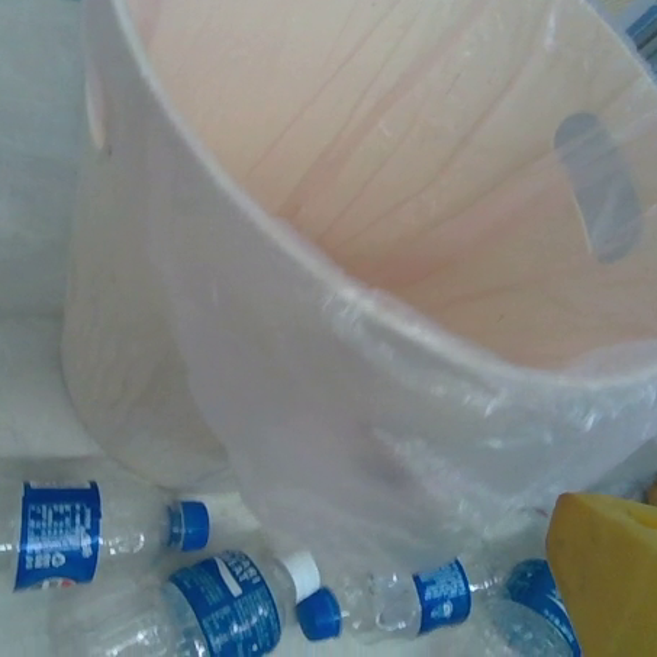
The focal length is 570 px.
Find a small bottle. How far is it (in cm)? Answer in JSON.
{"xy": [51, 534], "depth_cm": 30.0}
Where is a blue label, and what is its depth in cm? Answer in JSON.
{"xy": [225, 588], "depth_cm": 32.2}
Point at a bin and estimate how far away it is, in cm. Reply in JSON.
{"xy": [437, 374], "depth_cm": 13.8}
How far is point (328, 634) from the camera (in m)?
0.359
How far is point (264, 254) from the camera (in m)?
0.135
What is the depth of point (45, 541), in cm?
29.7
